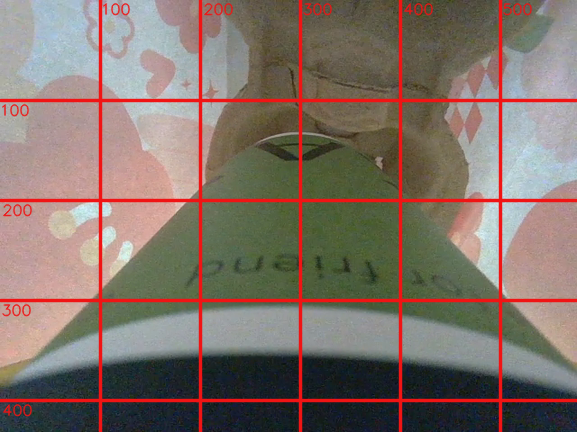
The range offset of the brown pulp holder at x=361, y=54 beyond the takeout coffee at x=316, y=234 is 0.076 metres.
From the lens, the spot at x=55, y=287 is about 0.270 metres away.
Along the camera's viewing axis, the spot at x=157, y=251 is 0.071 metres out.
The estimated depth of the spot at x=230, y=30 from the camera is 0.162 metres.
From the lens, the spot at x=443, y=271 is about 0.064 metres away.
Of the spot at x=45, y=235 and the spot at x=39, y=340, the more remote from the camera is the spot at x=39, y=340.
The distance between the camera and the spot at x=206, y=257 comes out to 0.063 metres.
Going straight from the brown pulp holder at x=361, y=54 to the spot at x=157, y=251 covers 0.117 metres.
